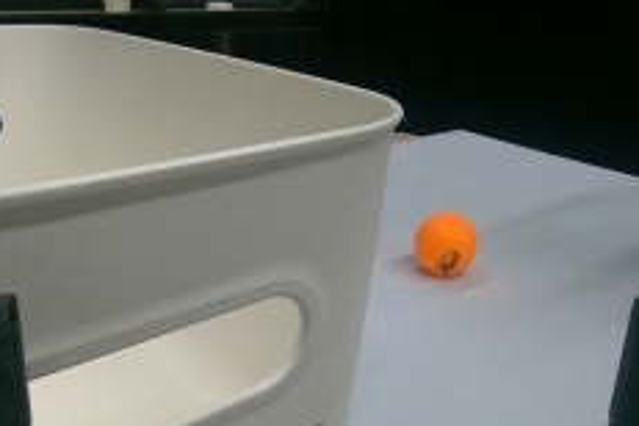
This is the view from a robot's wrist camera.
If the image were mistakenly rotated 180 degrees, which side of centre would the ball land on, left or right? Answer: Left.
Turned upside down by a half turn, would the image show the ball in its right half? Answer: No.
